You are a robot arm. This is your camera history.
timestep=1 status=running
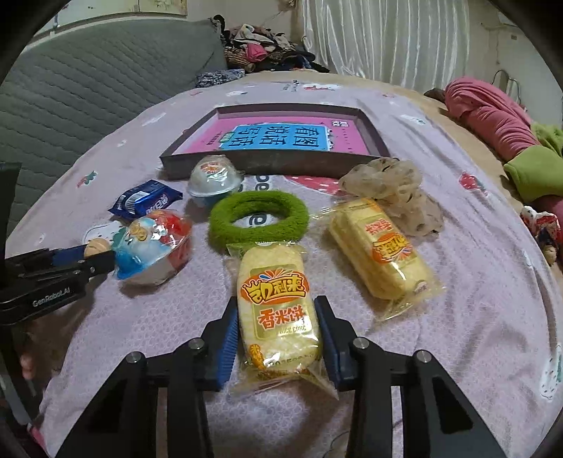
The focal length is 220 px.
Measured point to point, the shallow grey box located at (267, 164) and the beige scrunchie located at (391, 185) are 0.14 metres apart.
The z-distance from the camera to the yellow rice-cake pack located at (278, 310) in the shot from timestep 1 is 0.10 metres.
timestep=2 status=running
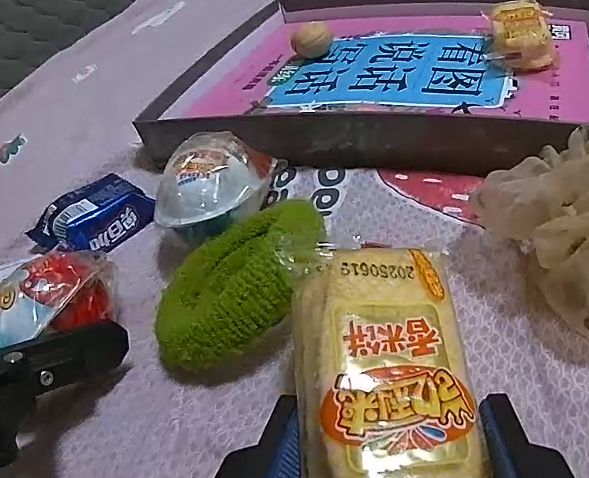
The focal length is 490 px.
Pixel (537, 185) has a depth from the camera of 0.15 metres.
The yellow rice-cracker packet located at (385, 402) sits 0.10 metres from the camera.
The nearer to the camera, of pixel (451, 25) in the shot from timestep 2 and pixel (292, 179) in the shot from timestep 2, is pixel (292, 179) in the shot from timestep 2.
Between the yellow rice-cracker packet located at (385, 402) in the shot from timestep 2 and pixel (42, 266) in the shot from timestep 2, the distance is 0.14 metres.
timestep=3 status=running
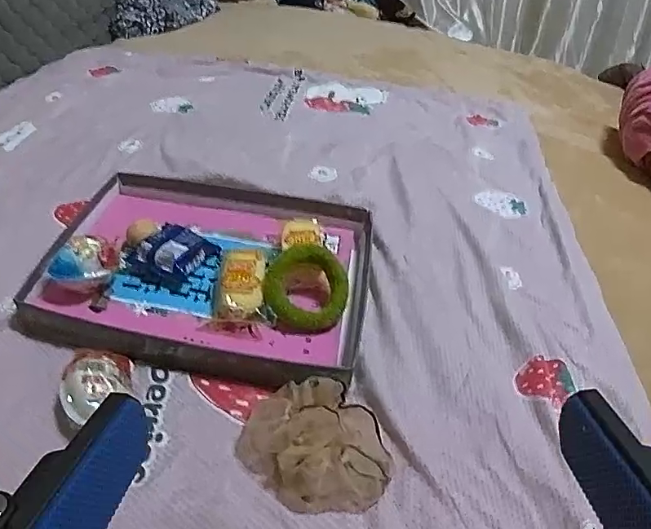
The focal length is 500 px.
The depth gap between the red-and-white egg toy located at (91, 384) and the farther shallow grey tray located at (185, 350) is 0.07 metres.
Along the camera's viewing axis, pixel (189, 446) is 0.33 metres out.
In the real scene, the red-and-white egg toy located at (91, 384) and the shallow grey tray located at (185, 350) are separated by 0.09 metres, point to point.
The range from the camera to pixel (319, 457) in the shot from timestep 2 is 0.10 metres.
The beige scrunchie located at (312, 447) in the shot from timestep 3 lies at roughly 0.30 metres from the camera.
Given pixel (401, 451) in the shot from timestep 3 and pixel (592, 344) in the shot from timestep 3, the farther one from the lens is pixel (592, 344) in the shot from timestep 3.
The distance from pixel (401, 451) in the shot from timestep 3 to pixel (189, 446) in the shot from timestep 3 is 0.15 metres.
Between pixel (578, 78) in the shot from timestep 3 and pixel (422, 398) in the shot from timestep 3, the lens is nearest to pixel (422, 398) in the shot from timestep 3.
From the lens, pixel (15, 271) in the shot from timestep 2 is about 0.17 metres away.
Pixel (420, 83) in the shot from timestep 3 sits 1.05 metres from the camera.
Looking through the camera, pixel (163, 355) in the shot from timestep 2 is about 0.19 metres away.
